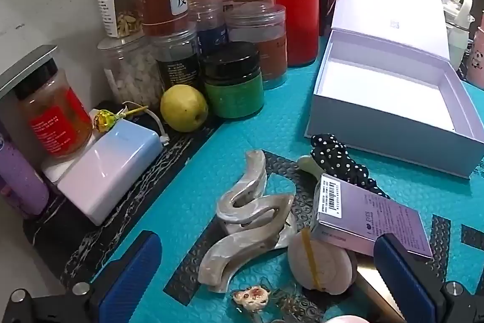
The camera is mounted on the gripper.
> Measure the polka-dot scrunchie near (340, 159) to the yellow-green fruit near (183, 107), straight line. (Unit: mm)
Roughly 173 mm.
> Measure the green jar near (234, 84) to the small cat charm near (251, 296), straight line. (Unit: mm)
Roughly 216 mm.
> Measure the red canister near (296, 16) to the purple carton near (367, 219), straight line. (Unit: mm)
Roughly 316 mm.
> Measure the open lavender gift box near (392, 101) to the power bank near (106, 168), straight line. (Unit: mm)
Roughly 381 mm.
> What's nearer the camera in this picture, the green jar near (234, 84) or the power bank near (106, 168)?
The power bank is closer to the camera.
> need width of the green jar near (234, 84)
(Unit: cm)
Probably around 6.9 cm.
